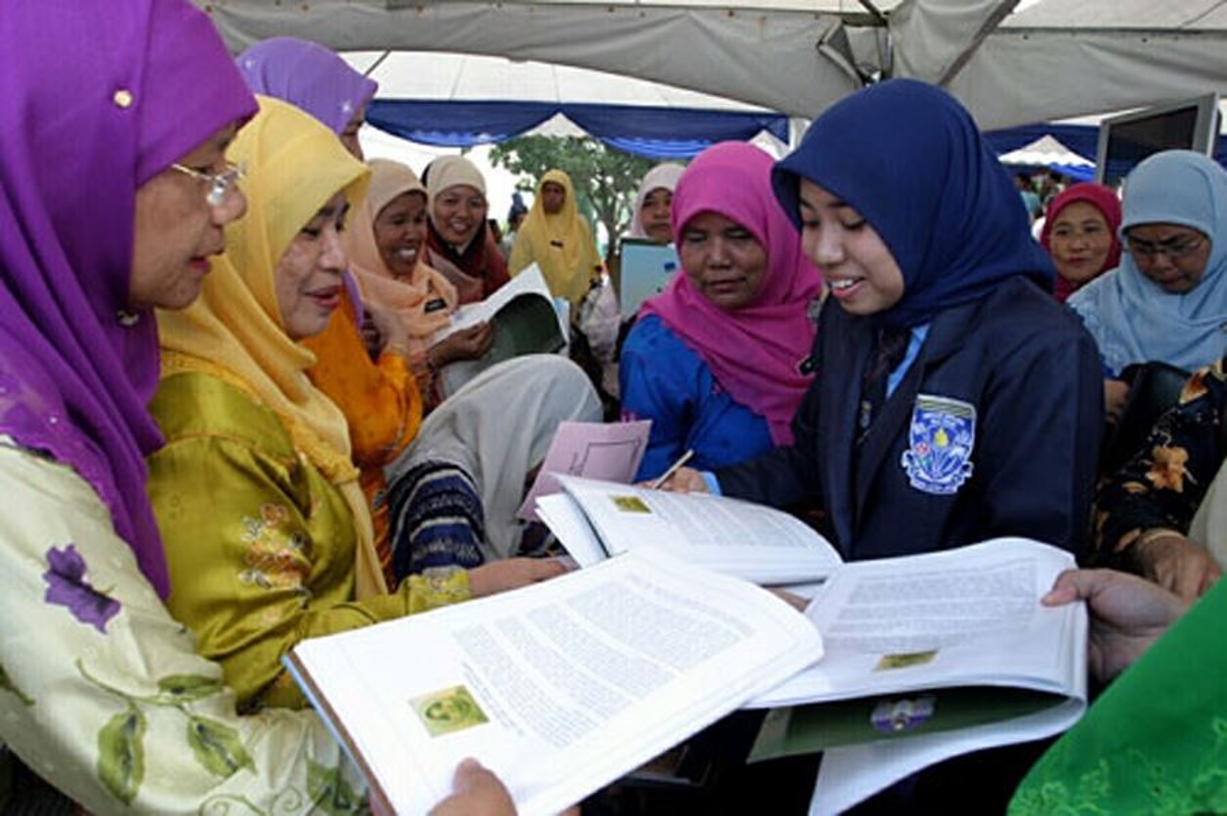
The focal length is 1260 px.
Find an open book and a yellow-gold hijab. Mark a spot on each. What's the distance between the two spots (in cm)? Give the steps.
Open book: pixel (685, 531), depth ~ 119.3 cm
Yellow-gold hijab: pixel (252, 306), depth ~ 123.4 cm
Gap across the image ~ 47.2 cm
Depth gap = 123.4 - 119.3 = 4.1 cm
Total distance = sqrt(gap across the image**2 + depth gap**2) = sqrt(47.2**2 + 4.1**2) = 47.4 cm
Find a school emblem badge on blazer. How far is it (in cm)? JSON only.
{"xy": [940, 444], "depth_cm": 125.5}
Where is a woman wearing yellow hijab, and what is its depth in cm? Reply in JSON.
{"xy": [276, 433], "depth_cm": 112.8}
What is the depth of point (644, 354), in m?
1.782
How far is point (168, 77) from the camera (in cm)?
100.1
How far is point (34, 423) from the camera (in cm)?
87.4
